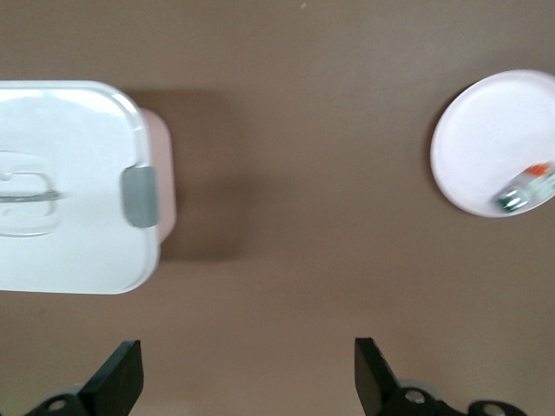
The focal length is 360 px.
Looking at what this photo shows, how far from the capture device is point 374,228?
52.6 centimetres

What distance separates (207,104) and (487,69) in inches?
14.59

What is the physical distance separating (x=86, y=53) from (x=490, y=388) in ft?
2.599

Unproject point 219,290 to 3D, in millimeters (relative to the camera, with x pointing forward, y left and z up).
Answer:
(571, 92, -132)

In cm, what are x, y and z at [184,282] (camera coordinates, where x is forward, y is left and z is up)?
(57.4, 15.0, -11.9)

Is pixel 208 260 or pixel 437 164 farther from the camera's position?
pixel 208 260

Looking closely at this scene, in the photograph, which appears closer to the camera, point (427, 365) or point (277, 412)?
point (427, 365)

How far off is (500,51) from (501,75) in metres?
0.029

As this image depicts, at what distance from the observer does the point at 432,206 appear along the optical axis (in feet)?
1.676

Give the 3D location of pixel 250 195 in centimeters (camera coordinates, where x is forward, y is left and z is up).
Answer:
(53.1, 4.0, 1.8)

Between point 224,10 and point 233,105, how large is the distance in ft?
0.399

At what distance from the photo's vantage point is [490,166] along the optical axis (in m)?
0.488

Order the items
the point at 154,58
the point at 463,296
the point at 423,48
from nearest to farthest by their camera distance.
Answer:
1. the point at 423,48
2. the point at 154,58
3. the point at 463,296

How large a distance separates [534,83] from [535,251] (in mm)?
229

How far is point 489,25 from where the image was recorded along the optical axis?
45.4cm

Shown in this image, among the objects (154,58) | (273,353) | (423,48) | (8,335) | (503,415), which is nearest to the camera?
(503,415)

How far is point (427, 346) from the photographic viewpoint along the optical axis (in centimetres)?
56.1

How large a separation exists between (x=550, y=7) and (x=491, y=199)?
239 mm

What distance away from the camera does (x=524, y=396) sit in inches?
22.25

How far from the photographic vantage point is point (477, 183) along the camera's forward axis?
494mm

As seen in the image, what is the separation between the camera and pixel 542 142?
475 mm

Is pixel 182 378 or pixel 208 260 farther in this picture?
pixel 182 378

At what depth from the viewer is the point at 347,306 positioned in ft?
1.829
